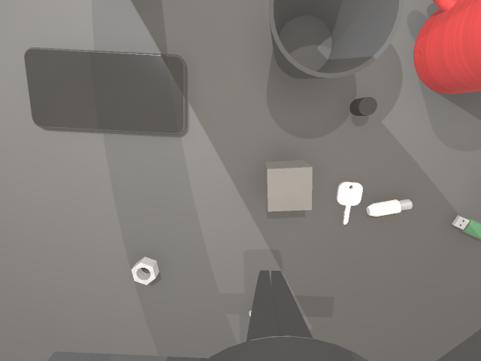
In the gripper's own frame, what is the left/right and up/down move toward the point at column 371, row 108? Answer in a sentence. Move 103 millimetres right and 75 millimetres up.
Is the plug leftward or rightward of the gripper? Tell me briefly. The plug? right.
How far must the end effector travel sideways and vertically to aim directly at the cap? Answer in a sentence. 95 millimetres right and 77 millimetres up should do it.
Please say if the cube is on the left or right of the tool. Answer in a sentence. I'm going with right.
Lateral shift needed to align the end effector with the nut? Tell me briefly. About 137 millimetres left, I think.
